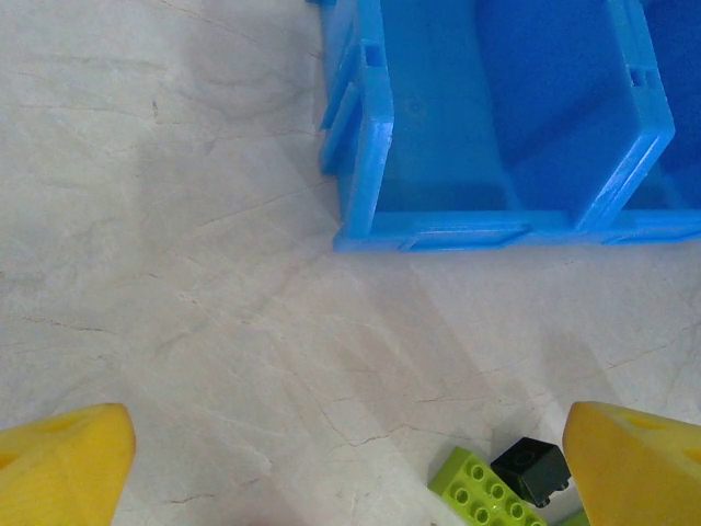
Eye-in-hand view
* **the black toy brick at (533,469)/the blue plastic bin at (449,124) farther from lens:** the blue plastic bin
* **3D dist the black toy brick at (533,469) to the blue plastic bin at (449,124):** 0.235 m
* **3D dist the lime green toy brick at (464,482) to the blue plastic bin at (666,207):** 0.280 m
